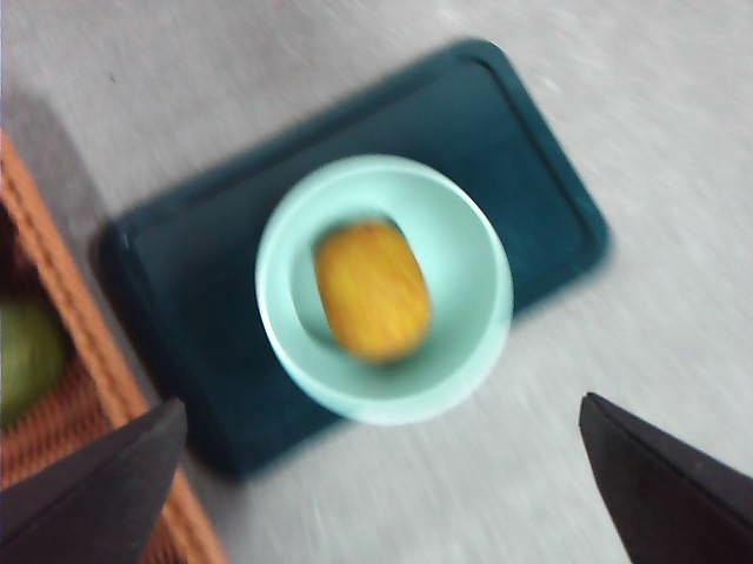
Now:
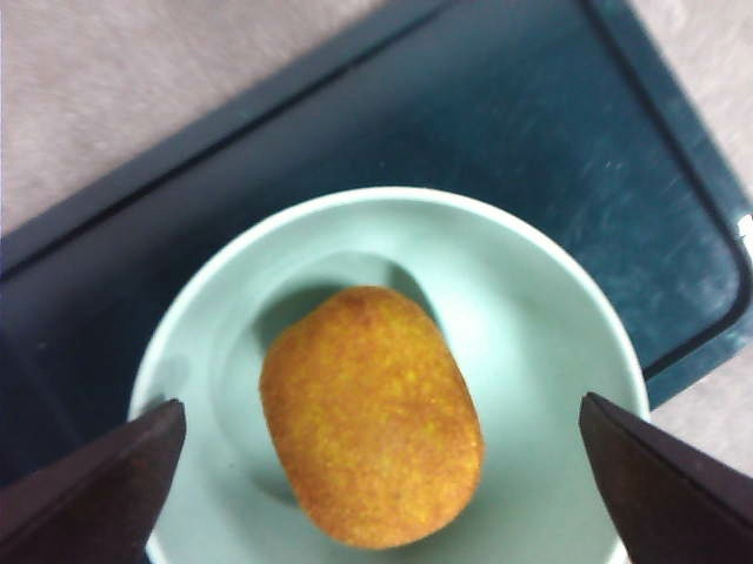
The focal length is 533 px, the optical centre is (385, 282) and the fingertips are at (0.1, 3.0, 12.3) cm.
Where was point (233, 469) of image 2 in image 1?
[298, 319]
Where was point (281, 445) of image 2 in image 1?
[327, 296]
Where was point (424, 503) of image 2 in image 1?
[398, 326]
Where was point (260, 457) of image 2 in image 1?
[312, 313]
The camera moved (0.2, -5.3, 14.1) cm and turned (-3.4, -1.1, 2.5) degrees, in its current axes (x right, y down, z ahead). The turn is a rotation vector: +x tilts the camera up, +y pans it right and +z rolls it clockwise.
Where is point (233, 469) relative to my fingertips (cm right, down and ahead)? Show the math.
Match in image 1: (298, 319)
Lens distortion: small
With the camera's turn undone = (298, 319) rotated by (3.4, 1.1, -2.5) degrees = (310, 291)
Parallax in y = 291 - 469 = -178 px
Pixels from centre = 291 - 282 = 9 px
Depth = (focal length * move down - pixels from centre * move ahead) / parallax = (533 * (-5.3) - 9 * 14.1) / (-178) = (-2824.9 - 126.9) / (-178) = -2951.8 / (-178) = 16.6 cm
Right of the camera = (x - centre x) * depth / focal length = (233 - 385) * 16.6 / 533 = -4.7 cm
Down from the camera = (y - centre y) * depth / focal length = (469 - 282) * 16.6 / 533 = 5.8 cm
Offset = (right, down, depth) - fingertips = (-4.7, 5.8, 16.6) - (0.1, 3.0, 12.3) = (-4.8, 2.8, 4.3) cm
Between the fingers? no
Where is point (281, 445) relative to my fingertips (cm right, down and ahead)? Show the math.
Match in image 1: (327, 296)
Lens distortion: small
With the camera's turn undone = (327, 296) rotated by (3.4, 1.1, -2.5) degrees = (337, 267)
Parallax in y = 267 - 445 = -178 px
Pixels from centre = 267 - 282 = -15 px
Depth = (focal length * move down - pixels from centre * move ahead) / parallax = (533 * (-5.3) - (-15) * 14.1) / (-178) = (-2824.9 - (-211.5)) / (-178) = -2613.4 / (-178) = 14.7 cm
Right of the camera = (x - centre x) * depth / focal length = (281 - 385) * 14.7 / 533 = -2.9 cm
Down from the camera = (y - centre y) * depth / focal length = (445 - 282) * 14.7 / 533 = 4.5 cm
Offset = (right, down, depth) - fingertips = (-2.9, 4.5, 14.7) - (0.1, 3.0, 12.3) = (-3.0, 1.5, 2.4) cm
Between the fingers? no
